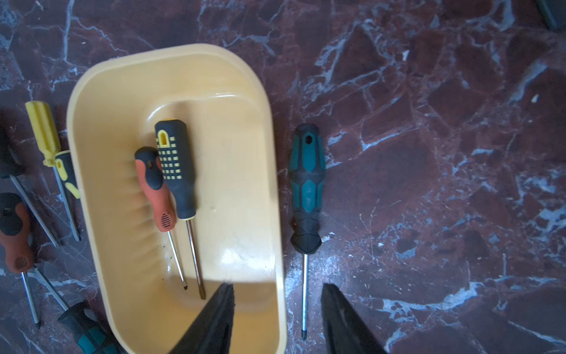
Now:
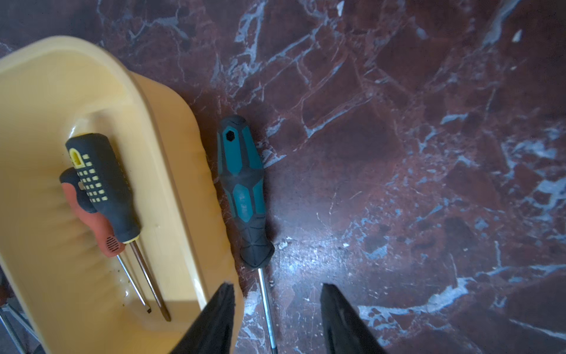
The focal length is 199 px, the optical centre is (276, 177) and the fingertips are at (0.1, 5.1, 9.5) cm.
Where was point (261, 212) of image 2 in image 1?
[319, 206]
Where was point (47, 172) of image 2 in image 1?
[123, 147]
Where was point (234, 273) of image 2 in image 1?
[281, 258]
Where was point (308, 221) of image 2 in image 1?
[351, 220]
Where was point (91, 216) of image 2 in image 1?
[153, 193]
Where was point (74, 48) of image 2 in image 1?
[218, 55]
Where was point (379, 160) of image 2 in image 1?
[419, 176]
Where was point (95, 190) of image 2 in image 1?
[172, 169]
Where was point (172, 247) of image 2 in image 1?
[222, 230]
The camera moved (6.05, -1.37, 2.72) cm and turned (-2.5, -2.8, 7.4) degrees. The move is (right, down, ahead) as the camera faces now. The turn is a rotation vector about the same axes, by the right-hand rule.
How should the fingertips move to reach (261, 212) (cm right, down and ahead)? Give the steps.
Same point in image 1: (319, 206)
Lens distortion: small
Corrected for the turn = (319, 206) rotated by (2.5, 2.8, -7.4) degrees = (332, 191)
Shift in x = 332 − 261 = 71 px
Pixels from centre = 332 − 276 = 56 px
Depth = (focal length × move right − pixels from centre × move ahead) / shift = (199 × 6.05 − 56 × 2.72) / 71 = (1203.95 − 152.32) / 71 = 1051.63 / 71 = 14.8 cm
Right of the camera ≈ -1.1 cm
Down from the camera ≈ 2.4 cm
Offset = (right, down, depth) − fingertips = (-1.1, 2.4, 14.8) − (0.1, 5.1, 9.5) = (-1.2, -2.7, 5.3) cm
Is that point where the fingertips would close? no
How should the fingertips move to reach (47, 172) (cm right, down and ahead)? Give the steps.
Same point in image 1: (123, 147)
Lens distortion: small
Corrected for the turn = (123, 147) rotated by (2.5, 2.8, -7.4) degrees = (134, 158)
Shift in x = 134 − 47 = 87 px
Pixels from centre = 134 − 276 = -142 px
Depth = (focal length × move right − pixels from centre × move ahead) / shift = (199 × 6.05 − (-142) × 2.72) / 87 = (1203.95 − (-386.24)) / 87 = 1590.19 / 87 = 18.3 cm
Right of the camera = (x − centre x) × depth / focal length = (47 − 276) × 18.3 / 199 = -21.1 cm
Down from the camera = (y − centre y) × depth / focal length = (172 − 177) × 18.3 / 199 = -0.5 cm
Offset = (right, down, depth) − fingertips = (-21.1, -0.5, 18.3) − (0.1, 5.1, 9.5) = (-21.2, -5.6, 8.8) cm
Is that point where the fingertips would close? no
